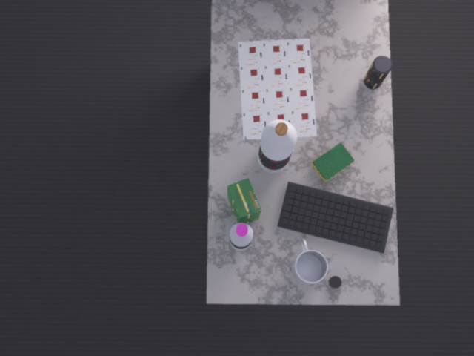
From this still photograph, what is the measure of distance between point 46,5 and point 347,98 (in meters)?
1.546

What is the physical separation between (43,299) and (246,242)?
1241 mm

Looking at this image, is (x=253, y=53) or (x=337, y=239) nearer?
(x=337, y=239)

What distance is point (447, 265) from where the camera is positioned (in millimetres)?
2611

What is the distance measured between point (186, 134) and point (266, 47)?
33.90 inches

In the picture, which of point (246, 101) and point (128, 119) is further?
point (128, 119)

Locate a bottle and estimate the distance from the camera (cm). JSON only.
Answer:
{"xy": [276, 145], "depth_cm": 160.2}

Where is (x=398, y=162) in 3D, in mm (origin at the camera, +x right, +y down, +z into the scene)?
(663, -65, 2692)

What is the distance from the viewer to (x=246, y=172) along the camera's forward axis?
72.87 inches

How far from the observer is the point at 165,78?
275.4cm

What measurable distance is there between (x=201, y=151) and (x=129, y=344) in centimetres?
81.3

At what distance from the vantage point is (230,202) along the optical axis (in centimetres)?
179.2

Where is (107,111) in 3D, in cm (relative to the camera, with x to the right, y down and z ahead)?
(-53.9, -27.5, 272.3)

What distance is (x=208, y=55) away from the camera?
2775mm

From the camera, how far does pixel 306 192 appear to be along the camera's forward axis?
1.824m

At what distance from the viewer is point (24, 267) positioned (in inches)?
102.20

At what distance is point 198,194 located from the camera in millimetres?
2658

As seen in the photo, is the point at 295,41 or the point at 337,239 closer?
the point at 337,239
